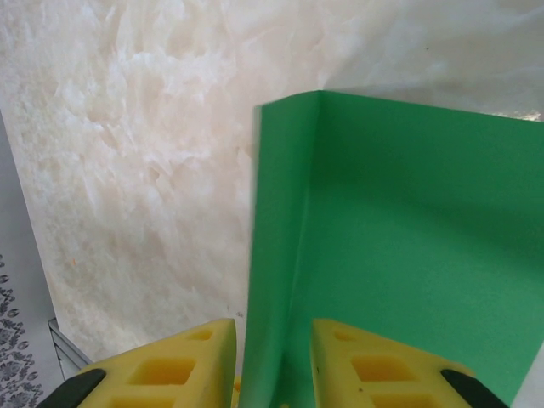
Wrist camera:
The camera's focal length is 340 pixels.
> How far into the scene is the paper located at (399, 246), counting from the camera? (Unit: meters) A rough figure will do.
0.12 m
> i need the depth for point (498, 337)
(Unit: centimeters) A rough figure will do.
11 cm
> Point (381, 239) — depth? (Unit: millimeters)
127 mm
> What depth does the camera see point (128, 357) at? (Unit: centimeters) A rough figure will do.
7 cm
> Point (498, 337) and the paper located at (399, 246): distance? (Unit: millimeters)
42 mm
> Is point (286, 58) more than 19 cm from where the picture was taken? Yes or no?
no
